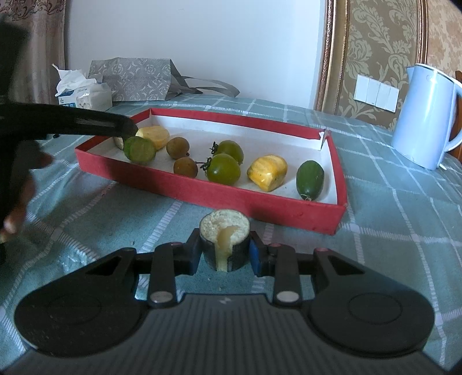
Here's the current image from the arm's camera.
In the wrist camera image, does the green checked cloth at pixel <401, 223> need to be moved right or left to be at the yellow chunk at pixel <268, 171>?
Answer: left
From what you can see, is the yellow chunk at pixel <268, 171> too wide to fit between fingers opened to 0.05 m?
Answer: no
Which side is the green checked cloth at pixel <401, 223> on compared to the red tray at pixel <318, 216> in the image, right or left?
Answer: right
